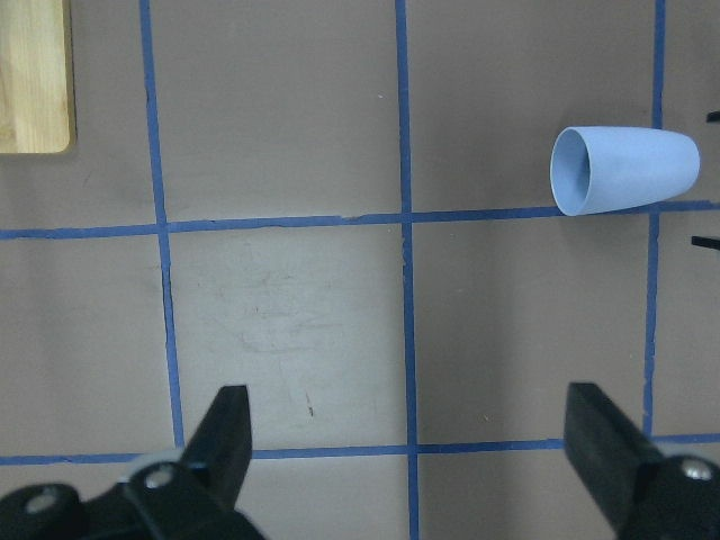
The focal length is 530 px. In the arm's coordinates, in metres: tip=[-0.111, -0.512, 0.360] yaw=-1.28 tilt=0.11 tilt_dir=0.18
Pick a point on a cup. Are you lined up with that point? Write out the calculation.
Cup: pixel (605, 168)
Spot straight below the gripper: (385, 272)
Offset right in the picture ≈ 0.179 m
Offset up in the picture ≈ 0.090 m
Picture right, in the arm's axes = (cos(yaw), sin(yaw)) = (cos(-1.28), sin(-1.28)) = (0.287, -0.958)
Picture up, in the arm's axes = (-sin(yaw), cos(yaw)) = (0.958, 0.287)
Move = offset right * picture right + offset up * picture up = 0.179 * (0.287, -0.958) + 0.090 * (0.958, 0.287) = (0.138, -0.146) m
Target = tip + move = (-0.111, -0.512) + (0.138, -0.146) = (0.027, -0.658) m
Distance to move = sqrt(0.138^2 + (-0.146)^2) = 0.201 m
Lined up (within 0.02 m)? 0.201 >= 0.02, so no
